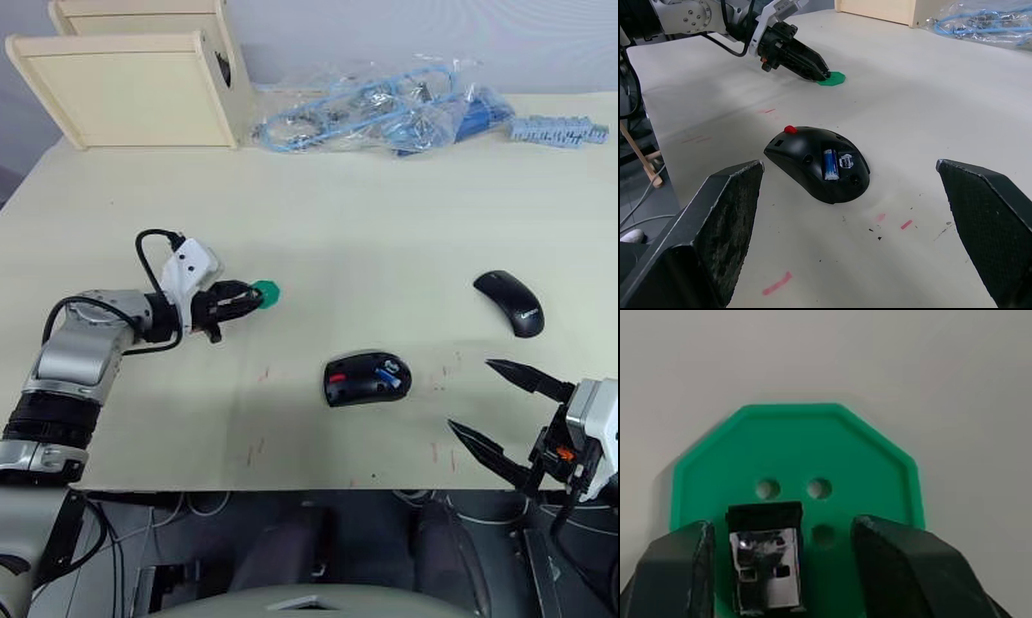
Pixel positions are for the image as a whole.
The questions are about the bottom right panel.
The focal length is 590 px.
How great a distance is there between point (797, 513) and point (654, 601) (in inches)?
1.61

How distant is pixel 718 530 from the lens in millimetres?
108

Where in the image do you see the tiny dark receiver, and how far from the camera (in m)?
[769, 572], 0.100 m

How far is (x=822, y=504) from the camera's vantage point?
0.111 m

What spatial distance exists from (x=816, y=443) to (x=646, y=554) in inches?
1.83

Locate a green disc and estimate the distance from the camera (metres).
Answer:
(797,465), 0.115 metres

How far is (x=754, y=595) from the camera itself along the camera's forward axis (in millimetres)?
98

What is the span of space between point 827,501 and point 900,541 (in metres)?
0.029

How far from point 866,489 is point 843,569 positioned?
0.054 feet

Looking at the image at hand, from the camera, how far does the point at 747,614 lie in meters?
0.097

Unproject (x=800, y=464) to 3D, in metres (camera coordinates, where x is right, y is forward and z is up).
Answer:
(-0.005, 0.115, 0.000)

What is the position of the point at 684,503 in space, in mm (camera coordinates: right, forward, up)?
(-27, 110, -7)

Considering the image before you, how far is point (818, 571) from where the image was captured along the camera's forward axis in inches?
4.13

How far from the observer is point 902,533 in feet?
0.289

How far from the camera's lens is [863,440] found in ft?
0.387

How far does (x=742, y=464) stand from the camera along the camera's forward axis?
114 millimetres
